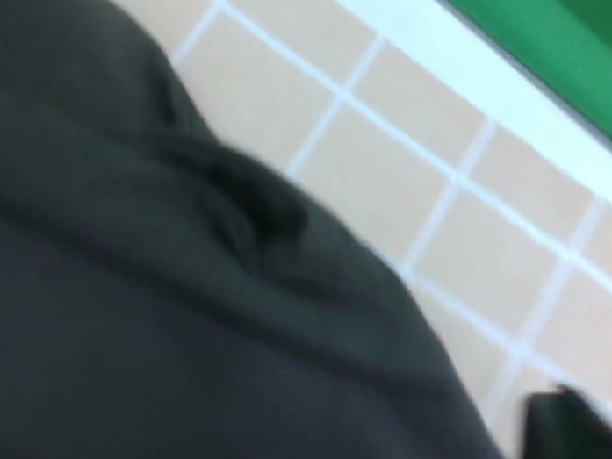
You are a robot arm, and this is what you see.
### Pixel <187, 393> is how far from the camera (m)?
0.202

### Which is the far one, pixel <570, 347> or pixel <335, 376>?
pixel <570, 347>

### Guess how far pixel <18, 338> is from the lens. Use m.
0.194

